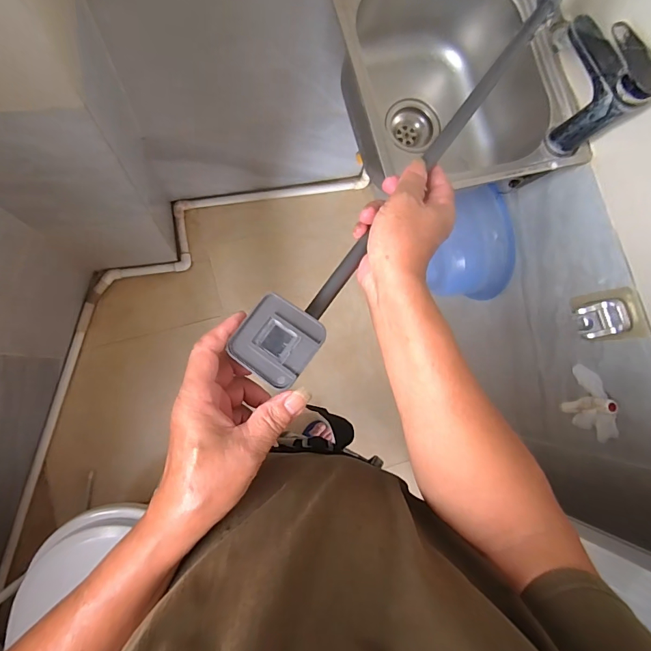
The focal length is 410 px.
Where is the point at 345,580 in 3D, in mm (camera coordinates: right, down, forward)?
(11, 152, 252)

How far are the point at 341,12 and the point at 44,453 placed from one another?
4.412ft

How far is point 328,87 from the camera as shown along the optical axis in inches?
38.28

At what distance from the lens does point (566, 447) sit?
897mm

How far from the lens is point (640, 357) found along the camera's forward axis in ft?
2.228

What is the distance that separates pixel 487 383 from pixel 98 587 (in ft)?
3.451

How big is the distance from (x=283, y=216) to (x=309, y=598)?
4.298ft

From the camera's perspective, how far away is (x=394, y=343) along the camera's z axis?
1.135 feet

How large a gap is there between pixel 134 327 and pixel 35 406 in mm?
346

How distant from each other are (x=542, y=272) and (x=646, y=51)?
0.381 metres

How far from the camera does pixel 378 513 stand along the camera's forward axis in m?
0.309

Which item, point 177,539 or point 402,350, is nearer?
point 177,539

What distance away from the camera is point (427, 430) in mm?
335

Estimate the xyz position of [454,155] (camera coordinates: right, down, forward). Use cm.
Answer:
(24.4, -32.7, 80.1)

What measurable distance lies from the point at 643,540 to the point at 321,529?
2.796 ft

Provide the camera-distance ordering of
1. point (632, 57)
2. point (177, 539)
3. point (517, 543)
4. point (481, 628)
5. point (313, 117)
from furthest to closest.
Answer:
1. point (313, 117)
2. point (632, 57)
3. point (517, 543)
4. point (177, 539)
5. point (481, 628)

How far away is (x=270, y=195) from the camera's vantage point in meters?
1.401

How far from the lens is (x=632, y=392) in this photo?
71.0 cm

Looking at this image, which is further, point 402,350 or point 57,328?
point 57,328

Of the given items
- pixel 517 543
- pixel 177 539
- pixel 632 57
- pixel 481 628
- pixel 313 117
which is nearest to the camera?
pixel 481 628

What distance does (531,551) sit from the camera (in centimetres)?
29.6

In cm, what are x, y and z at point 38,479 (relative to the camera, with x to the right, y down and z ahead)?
(-85.2, 45.6, 117.5)

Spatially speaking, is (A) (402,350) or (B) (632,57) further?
(B) (632,57)
